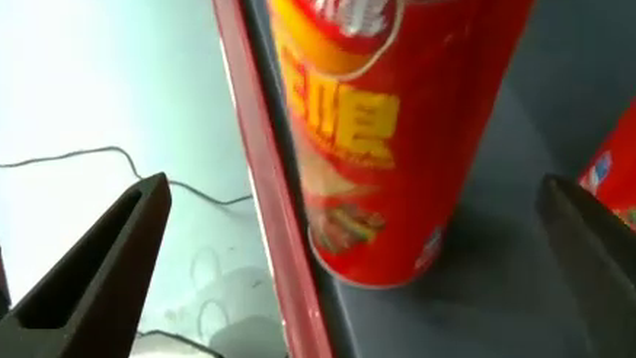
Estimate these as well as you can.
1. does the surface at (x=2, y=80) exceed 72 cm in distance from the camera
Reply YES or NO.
YES
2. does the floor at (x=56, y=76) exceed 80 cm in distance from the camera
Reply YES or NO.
YES
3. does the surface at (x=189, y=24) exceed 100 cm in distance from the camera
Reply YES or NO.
YES
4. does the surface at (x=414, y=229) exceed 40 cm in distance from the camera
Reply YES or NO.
NO
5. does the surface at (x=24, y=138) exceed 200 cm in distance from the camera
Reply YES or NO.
NO
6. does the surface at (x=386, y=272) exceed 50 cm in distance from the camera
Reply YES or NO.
NO
